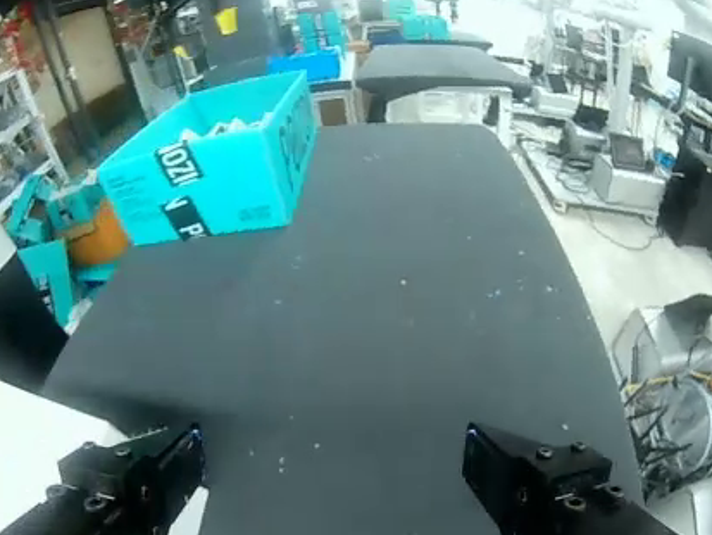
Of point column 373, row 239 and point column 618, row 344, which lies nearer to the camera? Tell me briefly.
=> Pretty sure it's point column 373, row 239.
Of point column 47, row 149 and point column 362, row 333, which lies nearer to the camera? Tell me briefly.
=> Pretty sure it's point column 362, row 333.
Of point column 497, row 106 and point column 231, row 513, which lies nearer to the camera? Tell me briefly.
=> Pretty sure it's point column 231, row 513.
